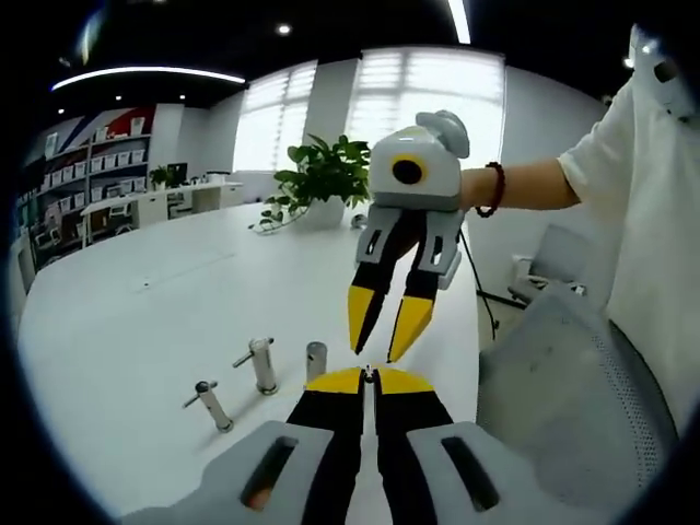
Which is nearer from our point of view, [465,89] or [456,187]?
[456,187]

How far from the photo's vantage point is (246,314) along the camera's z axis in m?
0.320

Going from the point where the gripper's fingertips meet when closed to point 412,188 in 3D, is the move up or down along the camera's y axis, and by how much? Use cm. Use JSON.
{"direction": "up", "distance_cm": 11.9}

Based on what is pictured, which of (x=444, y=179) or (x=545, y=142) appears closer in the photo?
(x=444, y=179)

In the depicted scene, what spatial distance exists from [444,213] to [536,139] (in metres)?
2.472

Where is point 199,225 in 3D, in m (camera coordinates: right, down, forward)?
(-0.640, -0.157, 0.718)

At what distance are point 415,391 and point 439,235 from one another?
0.127 meters

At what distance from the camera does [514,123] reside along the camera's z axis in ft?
5.339

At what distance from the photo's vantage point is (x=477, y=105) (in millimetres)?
1778

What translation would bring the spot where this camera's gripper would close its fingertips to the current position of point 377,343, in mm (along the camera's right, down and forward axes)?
(14, 50, 195)

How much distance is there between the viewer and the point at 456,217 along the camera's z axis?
180 millimetres

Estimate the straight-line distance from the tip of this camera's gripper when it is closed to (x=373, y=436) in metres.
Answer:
0.118

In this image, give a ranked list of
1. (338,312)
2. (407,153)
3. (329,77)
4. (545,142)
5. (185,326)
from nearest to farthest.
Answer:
1. (407,153)
2. (185,326)
3. (338,312)
4. (545,142)
5. (329,77)

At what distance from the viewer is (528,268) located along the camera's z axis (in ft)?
5.321

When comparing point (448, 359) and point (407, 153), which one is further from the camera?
point (448, 359)

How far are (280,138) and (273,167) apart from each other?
1.596 feet

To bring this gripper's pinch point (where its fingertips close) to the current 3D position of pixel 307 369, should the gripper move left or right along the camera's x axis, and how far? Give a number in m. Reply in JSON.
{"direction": "left", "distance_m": 0.058}

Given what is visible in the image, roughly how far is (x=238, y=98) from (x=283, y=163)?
85.51 inches

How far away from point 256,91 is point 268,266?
4.442 metres

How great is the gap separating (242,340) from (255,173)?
12.619ft

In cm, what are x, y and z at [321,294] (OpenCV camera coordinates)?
(-8.0, 5.1, 41.2)

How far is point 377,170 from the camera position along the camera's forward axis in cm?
17.0

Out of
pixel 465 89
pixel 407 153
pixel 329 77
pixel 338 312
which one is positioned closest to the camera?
pixel 407 153

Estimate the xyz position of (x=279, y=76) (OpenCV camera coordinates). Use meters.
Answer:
(-1.444, -3.213, 2.703)

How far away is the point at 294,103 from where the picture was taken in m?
2.733

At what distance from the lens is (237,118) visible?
326.9cm

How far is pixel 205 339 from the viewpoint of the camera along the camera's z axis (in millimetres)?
247
